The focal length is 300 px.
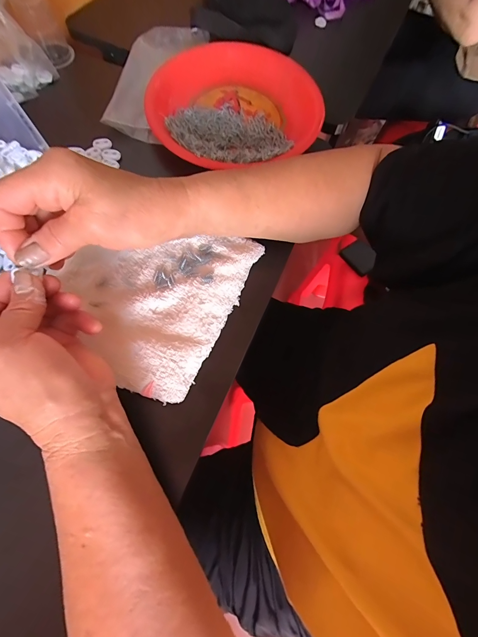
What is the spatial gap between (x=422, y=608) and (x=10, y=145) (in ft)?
1.68

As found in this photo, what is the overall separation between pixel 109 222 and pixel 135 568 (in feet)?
0.69

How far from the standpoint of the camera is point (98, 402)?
19.6 centimetres

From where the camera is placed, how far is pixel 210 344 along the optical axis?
0.904 ft

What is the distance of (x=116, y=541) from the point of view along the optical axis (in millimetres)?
171

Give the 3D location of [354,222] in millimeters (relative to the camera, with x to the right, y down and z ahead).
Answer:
(123, -102, 317)

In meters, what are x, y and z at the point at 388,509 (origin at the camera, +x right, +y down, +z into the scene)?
(0.090, 0.116, 0.180)

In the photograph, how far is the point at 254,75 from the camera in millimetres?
430

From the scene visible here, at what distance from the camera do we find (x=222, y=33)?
0.44 meters

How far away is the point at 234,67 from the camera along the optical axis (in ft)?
1.41

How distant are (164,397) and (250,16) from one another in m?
0.55

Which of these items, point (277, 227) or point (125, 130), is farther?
point (125, 130)

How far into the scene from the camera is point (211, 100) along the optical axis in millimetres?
418

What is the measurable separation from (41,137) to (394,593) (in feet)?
1.58

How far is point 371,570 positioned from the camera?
0.538ft

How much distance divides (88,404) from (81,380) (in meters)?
0.02

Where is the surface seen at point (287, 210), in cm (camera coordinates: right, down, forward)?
(4.5, -9.9, 27.4)

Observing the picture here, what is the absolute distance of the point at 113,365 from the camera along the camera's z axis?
0.26m

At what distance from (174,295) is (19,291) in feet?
0.40

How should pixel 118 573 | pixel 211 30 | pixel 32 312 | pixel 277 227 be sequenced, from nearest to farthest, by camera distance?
pixel 118 573
pixel 32 312
pixel 277 227
pixel 211 30

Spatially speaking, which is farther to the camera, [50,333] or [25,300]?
[50,333]

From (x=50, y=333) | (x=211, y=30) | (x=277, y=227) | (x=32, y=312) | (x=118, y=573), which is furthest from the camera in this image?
(x=211, y=30)

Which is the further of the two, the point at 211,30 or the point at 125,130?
the point at 211,30
